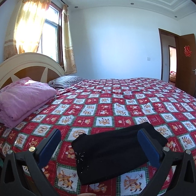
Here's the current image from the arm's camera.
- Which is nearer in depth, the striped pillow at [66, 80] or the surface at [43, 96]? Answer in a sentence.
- In the comparison between the striped pillow at [66, 80] and the surface at [43, 96], the closer to the camera is the surface at [43, 96].
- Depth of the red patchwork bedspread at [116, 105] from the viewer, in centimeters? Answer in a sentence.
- Along the camera's viewing axis, the red patchwork bedspread at [116, 105] is 57.1 cm out.
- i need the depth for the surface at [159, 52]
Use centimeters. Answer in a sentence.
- Relative to the camera, the surface at [159, 52] sits at a depth of 194.6 cm.
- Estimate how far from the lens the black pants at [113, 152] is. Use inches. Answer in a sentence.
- Relative to the camera, the black pants at [113, 152] sits at a depth of 9.4 in.
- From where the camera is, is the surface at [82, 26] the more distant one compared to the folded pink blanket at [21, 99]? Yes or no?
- Yes
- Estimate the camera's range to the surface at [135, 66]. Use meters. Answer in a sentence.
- Along the camera's viewing axis, the surface at [135, 66] is 2.223 m out.
